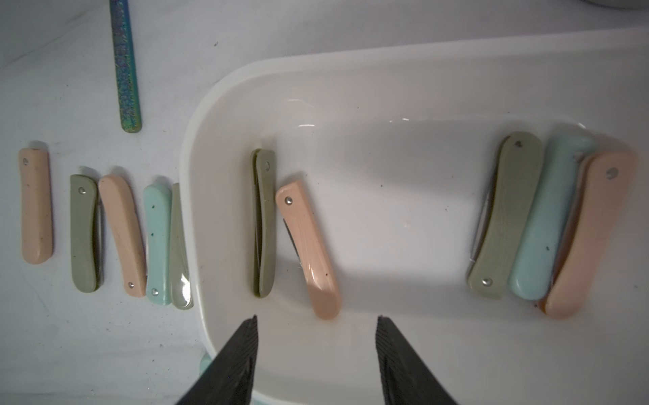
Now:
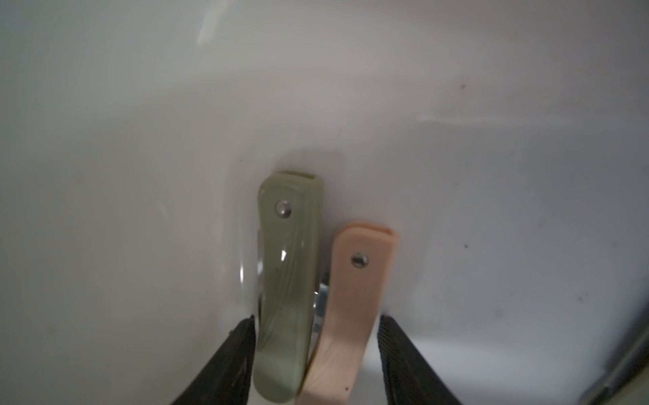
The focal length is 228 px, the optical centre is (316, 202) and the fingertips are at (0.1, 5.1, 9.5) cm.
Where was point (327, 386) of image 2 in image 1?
[316, 276]
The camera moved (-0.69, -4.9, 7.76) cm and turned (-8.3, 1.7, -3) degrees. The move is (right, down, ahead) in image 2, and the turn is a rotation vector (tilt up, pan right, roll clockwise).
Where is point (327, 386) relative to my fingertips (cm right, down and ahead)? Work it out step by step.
In image 1: (316, 276)
Lens distortion: small
With the camera's turn undone = (316, 276) rotated by (8.3, -1.7, 3) degrees = (306, 241)
Shift in y = 241 − 386 = -145 px
Pixels from centre = 241 − 202 = 39 px
Depth = (focal length × move down − pixels from centre × move ahead) ÷ shift = (228 × (-4.9) − 39 × 7.76) ÷ (-145) = (-1117.2 − 302.64) ÷ (-145) = -1419.84 ÷ (-145) = 9.8 cm
Right of the camera ≈ 0.5 cm
Down from the camera ≈ 7.4 cm
From the fingertips = (right, down, depth) − fingertips = (0.5, 7.4, 9.8) − (0.1, 5.1, 9.5) = (0.4, 2.3, 0.3) cm
Would closing now pinch that exact spot? no
